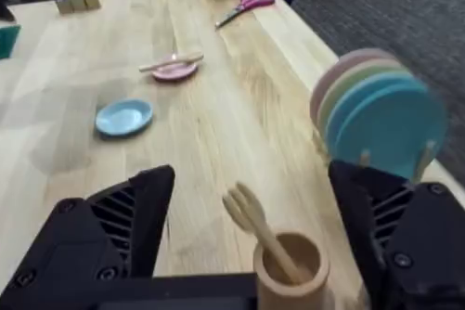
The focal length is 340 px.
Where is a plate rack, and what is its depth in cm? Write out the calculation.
Pixel: (376, 115)
Endpoints: (312, 94), (446, 128)
Size in pixels = sqrt((446 - 312)^2 + (128 - 94)^2) = 138 px
Actual size ≈ 13.4 cm
Depth = focal length * actual size / size in pixels = 340 * 13.4 / 138 = 33.0 cm
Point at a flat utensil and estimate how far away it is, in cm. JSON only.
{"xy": [171, 60], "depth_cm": 57.8}
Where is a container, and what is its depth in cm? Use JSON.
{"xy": [291, 296], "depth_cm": 23.8}
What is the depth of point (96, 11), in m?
0.813
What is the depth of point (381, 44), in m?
2.401
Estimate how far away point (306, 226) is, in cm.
34.1
